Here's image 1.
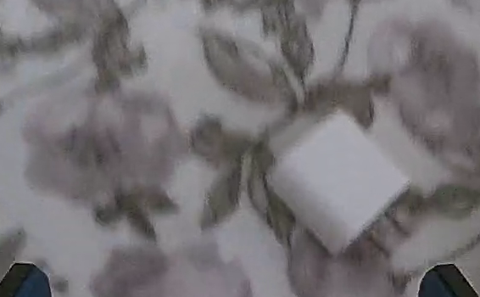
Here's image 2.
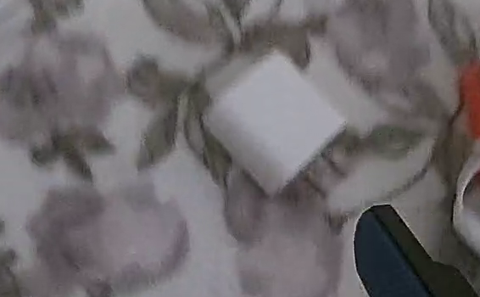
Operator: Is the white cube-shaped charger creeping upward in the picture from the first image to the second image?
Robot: yes
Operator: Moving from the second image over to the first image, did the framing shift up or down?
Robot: up
